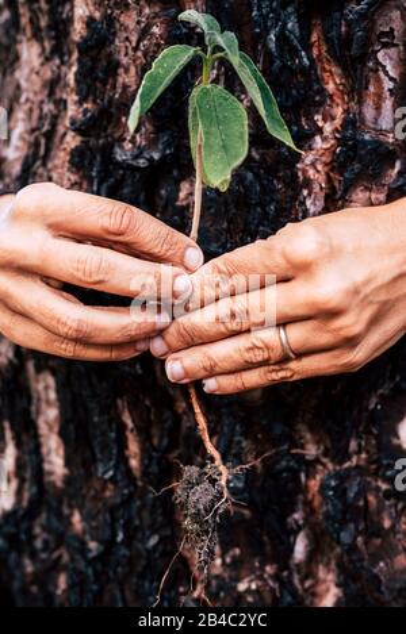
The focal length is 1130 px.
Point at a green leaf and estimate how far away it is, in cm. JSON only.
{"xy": [219, 134], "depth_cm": 51.8}
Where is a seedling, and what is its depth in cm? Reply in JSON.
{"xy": [214, 173], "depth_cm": 51.4}
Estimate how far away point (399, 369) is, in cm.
65.1
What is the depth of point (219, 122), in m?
0.522
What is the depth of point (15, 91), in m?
0.689
